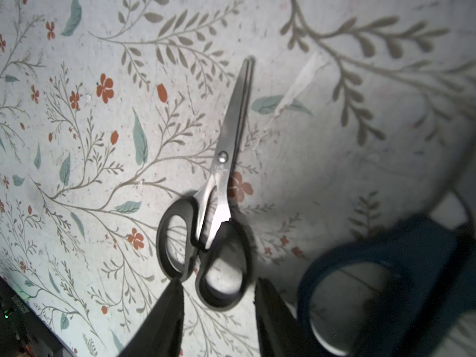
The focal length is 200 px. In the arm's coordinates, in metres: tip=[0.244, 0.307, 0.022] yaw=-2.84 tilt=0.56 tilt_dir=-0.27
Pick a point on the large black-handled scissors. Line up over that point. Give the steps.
Large black-handled scissors: at (189, 207)
Spot straight below the gripper: (234, 272)
Gap right in the image ≈ -0.023 m
Gap up in the image ≈ 0.032 m
Image right, in the arm's axes = (cos(yaw), sin(yaw)) = (cos(-2.84), sin(-2.84)) = (-0.955, -0.297)
Image up, in the arm's axes = (-sin(yaw), cos(yaw)) = (0.297, -0.955)
Move = gap right × image right + gap up × image up = -0.023 × (-0.955, -0.297) + 0.032 × (0.297, -0.955) = (0.031, -0.024) m
Target = tip + move = (0.244, 0.307) + (0.031, -0.024) = (0.275, 0.283) m
Distance to move = √(0.031² + (-0.024)²) = 0.039 m
Lined up to begin with (within 0.02 m)? 0.039 ≥ 0.02, so no
